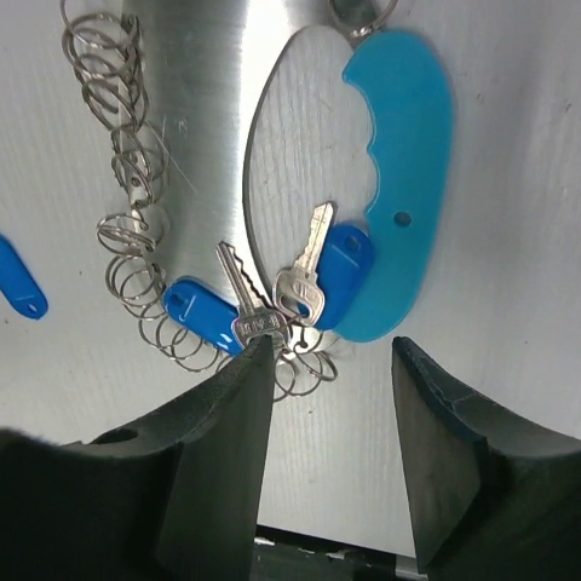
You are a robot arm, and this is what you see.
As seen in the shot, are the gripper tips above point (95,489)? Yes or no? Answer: Yes
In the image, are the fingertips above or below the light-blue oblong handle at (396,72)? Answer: Below
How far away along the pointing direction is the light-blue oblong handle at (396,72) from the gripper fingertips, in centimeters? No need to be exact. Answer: 6 centimeters
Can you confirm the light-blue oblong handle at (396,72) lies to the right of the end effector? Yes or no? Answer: Yes
